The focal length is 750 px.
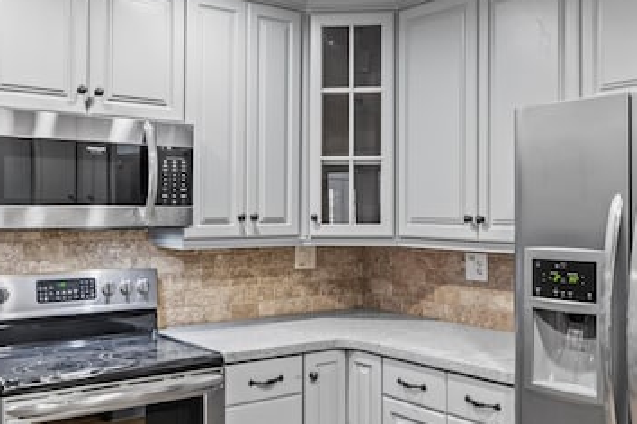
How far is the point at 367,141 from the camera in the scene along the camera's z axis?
11.0 ft

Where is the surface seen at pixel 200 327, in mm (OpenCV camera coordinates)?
(-513, 507, 3287)

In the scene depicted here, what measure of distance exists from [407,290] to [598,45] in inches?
63.0

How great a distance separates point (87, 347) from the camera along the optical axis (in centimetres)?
283

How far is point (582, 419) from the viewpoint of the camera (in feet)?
6.57

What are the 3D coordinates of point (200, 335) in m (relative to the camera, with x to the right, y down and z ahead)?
(-0.48, 0.51, 3.10)

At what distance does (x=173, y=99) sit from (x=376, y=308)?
155 centimetres

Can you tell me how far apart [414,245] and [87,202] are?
1345 mm

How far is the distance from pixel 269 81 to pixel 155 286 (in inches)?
39.7

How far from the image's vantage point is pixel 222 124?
3133mm

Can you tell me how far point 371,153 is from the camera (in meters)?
3.35

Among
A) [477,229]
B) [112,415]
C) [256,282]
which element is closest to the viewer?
[112,415]

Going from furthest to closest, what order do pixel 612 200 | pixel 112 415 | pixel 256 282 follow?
pixel 256 282 → pixel 112 415 → pixel 612 200

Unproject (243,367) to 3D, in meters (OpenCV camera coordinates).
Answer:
(-0.28, 0.58, 2.80)

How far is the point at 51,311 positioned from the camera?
9.55ft

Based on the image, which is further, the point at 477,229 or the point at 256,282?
the point at 256,282

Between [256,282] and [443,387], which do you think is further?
[256,282]

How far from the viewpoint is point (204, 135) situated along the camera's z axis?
3.09 m

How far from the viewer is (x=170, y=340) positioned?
2.98 meters

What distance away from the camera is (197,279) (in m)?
3.36

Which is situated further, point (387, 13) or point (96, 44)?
point (387, 13)

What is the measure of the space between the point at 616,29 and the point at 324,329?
167 centimetres

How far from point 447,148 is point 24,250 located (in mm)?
1714
